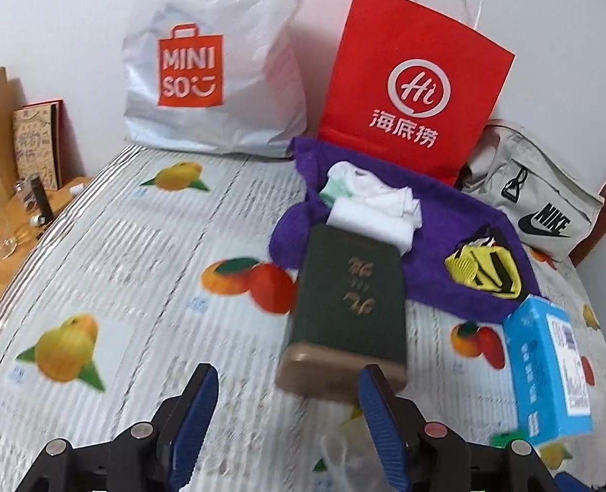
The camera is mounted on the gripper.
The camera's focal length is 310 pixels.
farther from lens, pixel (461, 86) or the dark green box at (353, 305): Pixel (461, 86)
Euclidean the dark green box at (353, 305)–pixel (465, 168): 16 in
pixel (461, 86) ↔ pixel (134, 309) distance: 18 in
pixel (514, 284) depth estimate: 13 in
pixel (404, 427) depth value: 3 in
